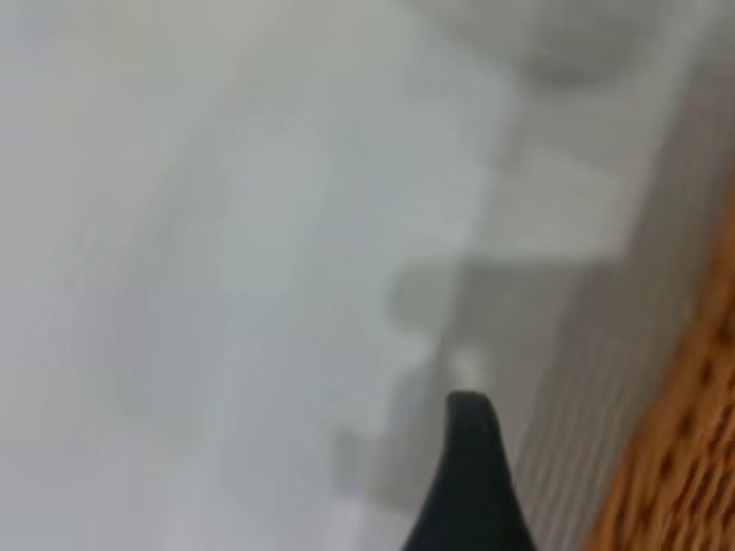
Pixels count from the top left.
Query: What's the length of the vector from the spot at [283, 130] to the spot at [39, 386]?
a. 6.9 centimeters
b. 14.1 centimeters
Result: b
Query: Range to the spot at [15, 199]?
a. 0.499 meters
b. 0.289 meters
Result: b
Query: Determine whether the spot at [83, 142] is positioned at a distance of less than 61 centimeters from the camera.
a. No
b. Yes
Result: b
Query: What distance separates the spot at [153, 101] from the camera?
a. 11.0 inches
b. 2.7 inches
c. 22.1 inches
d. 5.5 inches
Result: a
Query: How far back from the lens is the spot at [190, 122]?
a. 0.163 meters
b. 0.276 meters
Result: b
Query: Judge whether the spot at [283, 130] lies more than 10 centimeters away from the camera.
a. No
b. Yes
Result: b
